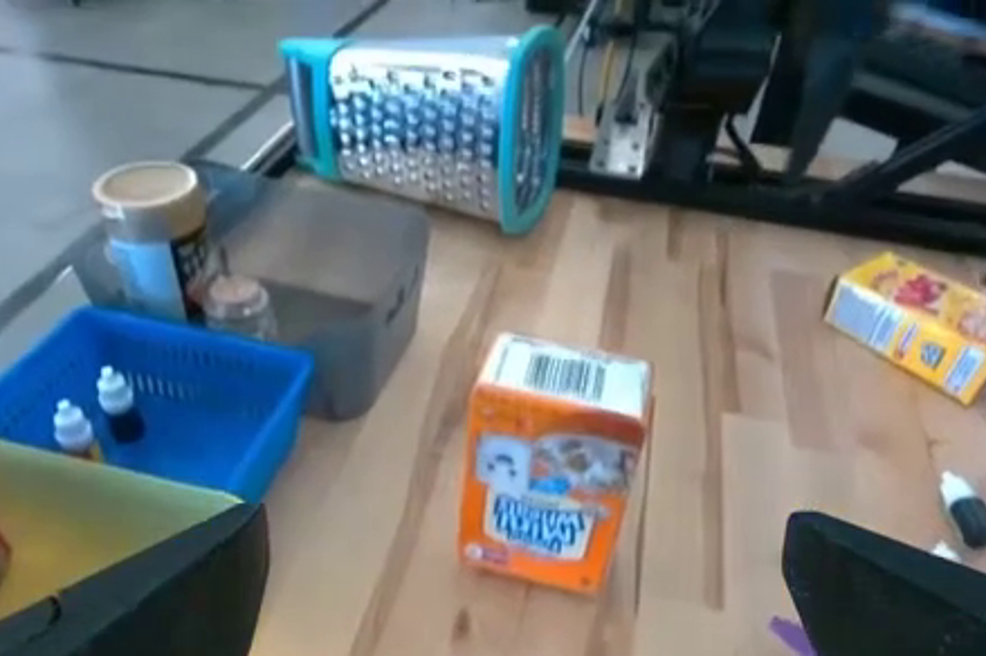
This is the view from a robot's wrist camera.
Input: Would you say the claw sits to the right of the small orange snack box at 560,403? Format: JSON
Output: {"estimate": false}
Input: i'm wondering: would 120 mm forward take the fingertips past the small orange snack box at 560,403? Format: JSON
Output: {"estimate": false}
